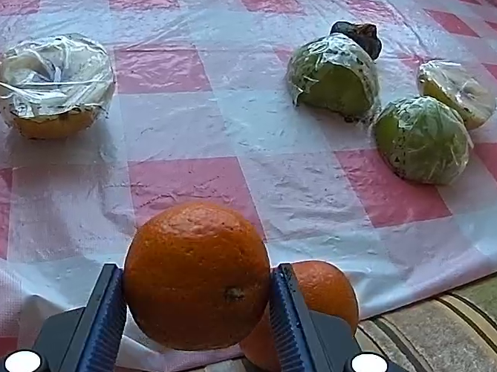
Q1. How wide is the orange at pixel (195, 270), for grasping purposes?
A1. 3.7 centimeters

Q2. Find the distance between the orange at pixel (195, 270) and the camera.
A2. 10.9 centimeters

Q3. What is the depth value of the dark wrinkled fruit at pixel (368, 33)?
A3. 32.8 centimeters

